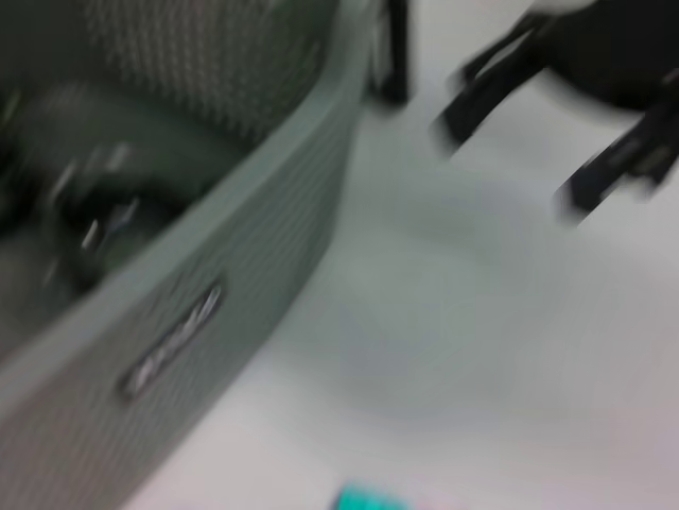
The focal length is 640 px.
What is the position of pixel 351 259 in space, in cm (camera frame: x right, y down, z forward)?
(1.2, 0.0, 38.5)

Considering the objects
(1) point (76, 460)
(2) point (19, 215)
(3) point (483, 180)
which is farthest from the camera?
(3) point (483, 180)

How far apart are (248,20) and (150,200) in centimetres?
11.3

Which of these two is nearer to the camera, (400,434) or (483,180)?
(400,434)

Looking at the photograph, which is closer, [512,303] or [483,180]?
[512,303]

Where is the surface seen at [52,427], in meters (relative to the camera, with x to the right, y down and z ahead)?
(-0.081, 0.049, 0.190)

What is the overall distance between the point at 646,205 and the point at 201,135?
0.994 feet

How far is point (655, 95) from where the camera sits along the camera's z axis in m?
0.25

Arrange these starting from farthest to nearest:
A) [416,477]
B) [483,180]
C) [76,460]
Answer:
[483,180] > [416,477] > [76,460]

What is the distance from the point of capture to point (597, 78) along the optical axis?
0.26m

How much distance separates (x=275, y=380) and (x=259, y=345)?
2.1 centimetres

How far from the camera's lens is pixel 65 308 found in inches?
13.56

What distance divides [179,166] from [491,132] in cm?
22.3

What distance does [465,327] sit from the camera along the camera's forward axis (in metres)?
0.36

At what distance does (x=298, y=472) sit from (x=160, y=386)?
0.321 feet

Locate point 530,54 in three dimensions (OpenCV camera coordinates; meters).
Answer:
(0.085, -0.087, 0.278)

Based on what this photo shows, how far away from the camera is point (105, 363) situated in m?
0.20

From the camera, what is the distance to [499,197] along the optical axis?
0.43m

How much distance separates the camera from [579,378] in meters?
0.35

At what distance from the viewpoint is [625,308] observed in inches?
15.22

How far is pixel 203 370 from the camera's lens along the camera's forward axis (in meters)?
0.27

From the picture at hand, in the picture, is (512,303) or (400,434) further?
(512,303)

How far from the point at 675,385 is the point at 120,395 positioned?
0.970 ft
